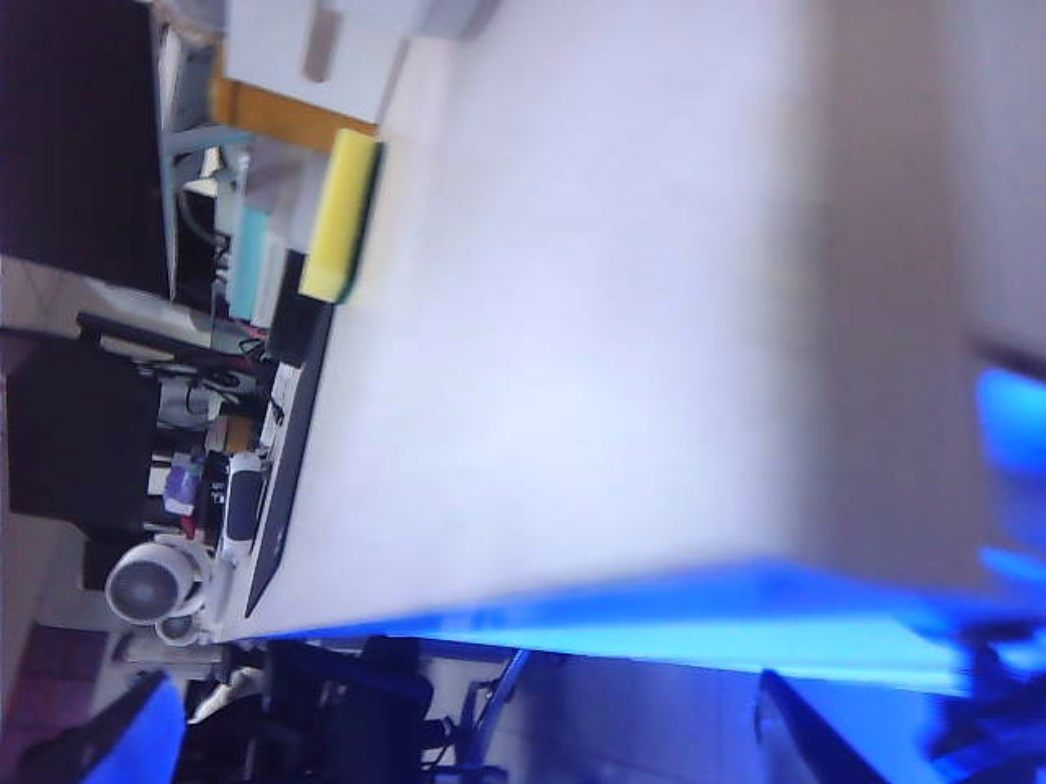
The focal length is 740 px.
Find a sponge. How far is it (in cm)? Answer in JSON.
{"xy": [353, 155], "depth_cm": 50.2}
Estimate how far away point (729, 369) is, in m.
0.071
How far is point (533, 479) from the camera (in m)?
0.113
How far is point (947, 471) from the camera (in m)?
0.061
